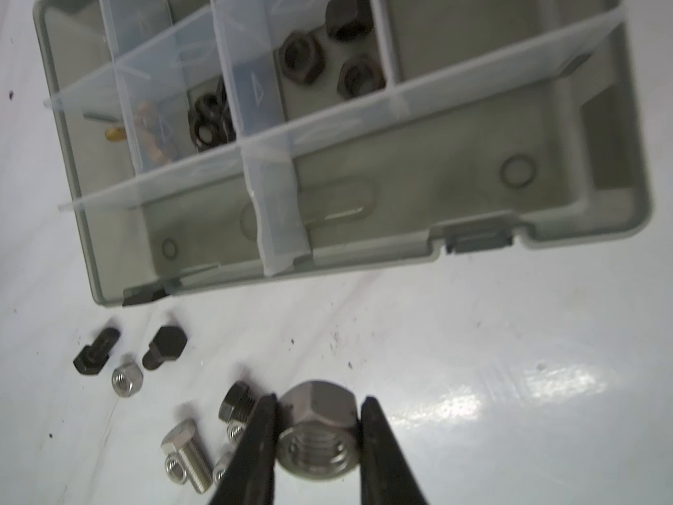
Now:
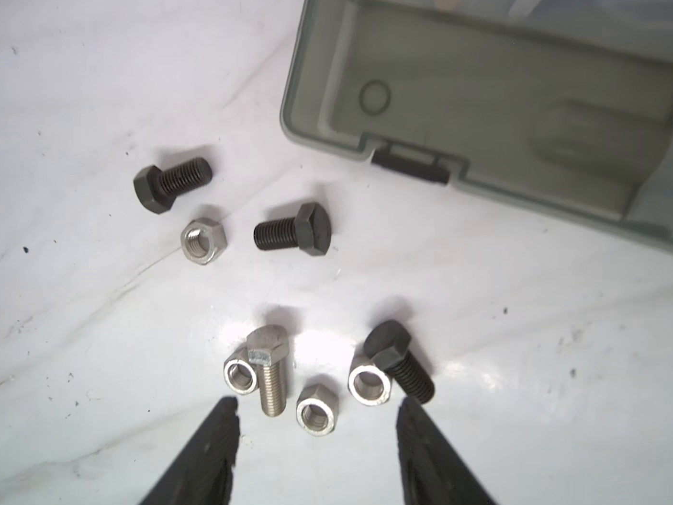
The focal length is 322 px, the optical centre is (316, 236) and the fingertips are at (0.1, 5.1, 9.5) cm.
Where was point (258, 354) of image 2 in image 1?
[170, 447]
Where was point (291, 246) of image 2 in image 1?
[162, 360]
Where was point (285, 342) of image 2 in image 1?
[188, 429]
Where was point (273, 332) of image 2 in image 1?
[180, 425]
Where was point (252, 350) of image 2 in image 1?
[167, 446]
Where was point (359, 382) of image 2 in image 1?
[235, 437]
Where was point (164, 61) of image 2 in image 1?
[77, 279]
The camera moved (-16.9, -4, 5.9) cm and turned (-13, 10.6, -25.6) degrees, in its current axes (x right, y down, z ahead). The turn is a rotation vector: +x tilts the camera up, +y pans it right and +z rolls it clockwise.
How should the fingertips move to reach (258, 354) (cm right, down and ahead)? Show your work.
Match in image 1: (170, 447)
Lens distortion: small
With the camera's turn undone = (170, 447) rotated by (13, -10.6, 25.6) degrees = (44, 281)
Shift in x = 44 - 258 = -214 px
Pixels from centre = 44 - 316 = -272 px
Depth = (focal length · move right - pixels from centre · move ahead) / shift = (322 · (-16.9) - (-272) · 5.9) / (-214) = (-5441.8 - (-1604.8)) / (-214) = -3837 / (-214) = 17.9 cm
Right of the camera ≈ -3.2 cm
Down from the camera ≈ 6.1 cm
From the fingertips = (right, down, depth) - fingertips = (-3.2, 6.1, 17.9) - (0.1, 5.1, 9.5) = (-3.3, 1.0, 8.4) cm
Would closing now pinch that exact spot? no
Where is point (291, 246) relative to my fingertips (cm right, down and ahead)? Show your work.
Match in image 1: (162, 360)
Lens distortion: small
With the camera's turn undone = (162, 360) rotated by (13, -10.6, 25.6) degrees = (63, 196)
Shift in x = 63 - 291 = -228 px
Pixels from centre = 63 - 316 = -253 px
Depth = (focal length · move right - pixels from centre · move ahead) / shift = (322 · (-16.9) - (-253) · 5.9) / (-228) = (-5441.8 - (-1492.7)) / (-228) = -3949.1 / (-228) = 17.3 cm
Right of the camera = (x - centre x) · depth / focal length = (291 - 316) · 17.3 / 322 = -1.3 cm
Down from the camera = (y - centre y) · depth / focal length = (246 - 236) · 17.3 / 322 = 0.5 cm
From the fingertips = (right, down, depth) - fingertips = (-1.3, 0.5, 17.3) - (0.1, 5.1, 9.5) = (-1.4, -4.6, 7.8) cm
Would closing now pinch that exact spot? no
